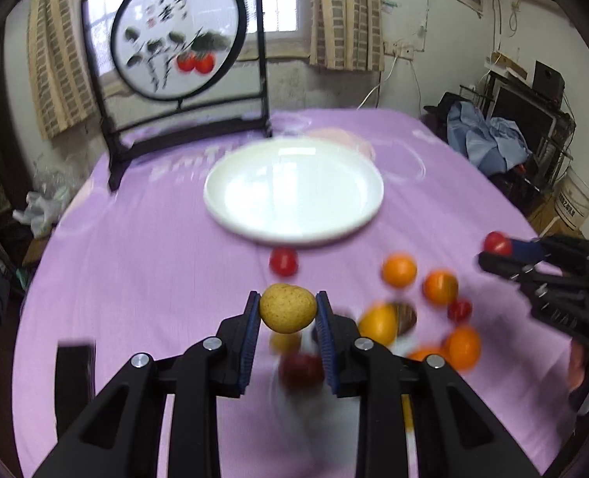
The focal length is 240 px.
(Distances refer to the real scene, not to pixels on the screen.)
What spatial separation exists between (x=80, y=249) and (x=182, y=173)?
0.747ft

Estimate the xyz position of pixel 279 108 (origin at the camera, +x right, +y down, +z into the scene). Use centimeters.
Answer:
(-6.8, -61.8, 101.5)

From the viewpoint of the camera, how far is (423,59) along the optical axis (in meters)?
0.883

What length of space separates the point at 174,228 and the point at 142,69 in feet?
1.136

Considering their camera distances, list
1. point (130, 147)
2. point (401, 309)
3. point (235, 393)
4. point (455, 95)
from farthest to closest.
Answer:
point (455, 95)
point (130, 147)
point (401, 309)
point (235, 393)

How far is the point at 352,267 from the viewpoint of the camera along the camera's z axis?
0.266m

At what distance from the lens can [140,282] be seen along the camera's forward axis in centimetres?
24.1

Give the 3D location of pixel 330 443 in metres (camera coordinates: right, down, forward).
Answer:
(0.031, 0.167, 0.141)

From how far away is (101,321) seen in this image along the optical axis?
200 mm

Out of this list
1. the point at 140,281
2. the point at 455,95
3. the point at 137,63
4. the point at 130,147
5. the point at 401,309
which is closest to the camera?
the point at 401,309

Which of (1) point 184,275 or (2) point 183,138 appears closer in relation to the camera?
(1) point 184,275

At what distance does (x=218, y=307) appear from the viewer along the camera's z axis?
228mm

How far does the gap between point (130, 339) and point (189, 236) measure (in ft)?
0.501

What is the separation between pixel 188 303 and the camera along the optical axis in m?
0.229

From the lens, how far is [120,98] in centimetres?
73.2

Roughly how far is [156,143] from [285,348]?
472 mm

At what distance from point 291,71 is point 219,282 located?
1.028 m

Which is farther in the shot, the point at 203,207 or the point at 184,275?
the point at 203,207

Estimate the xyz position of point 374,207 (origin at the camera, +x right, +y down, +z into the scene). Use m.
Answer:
(0.098, -0.038, 0.279)

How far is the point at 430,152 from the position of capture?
0.444 meters

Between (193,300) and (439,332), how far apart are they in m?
0.263

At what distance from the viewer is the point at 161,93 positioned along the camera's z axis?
1.169ft

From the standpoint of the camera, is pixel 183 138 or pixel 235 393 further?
pixel 183 138
